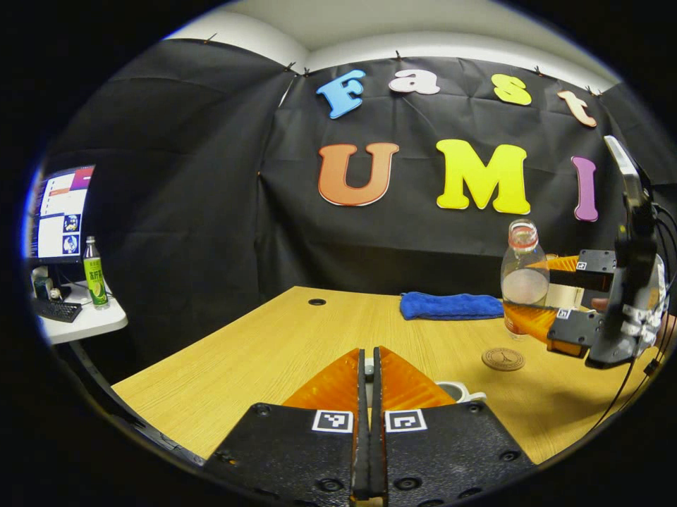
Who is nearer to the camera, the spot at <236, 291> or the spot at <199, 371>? spot at <199, 371>
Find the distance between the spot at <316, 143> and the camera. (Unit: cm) 87.3
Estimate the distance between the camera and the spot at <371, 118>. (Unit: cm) 79.8
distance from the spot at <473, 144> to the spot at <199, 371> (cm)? 102.0
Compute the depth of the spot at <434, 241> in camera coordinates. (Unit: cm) 69.0
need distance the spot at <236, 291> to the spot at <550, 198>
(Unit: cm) 124.3
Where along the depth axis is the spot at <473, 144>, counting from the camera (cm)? 61.8
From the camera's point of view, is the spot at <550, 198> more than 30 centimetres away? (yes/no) yes
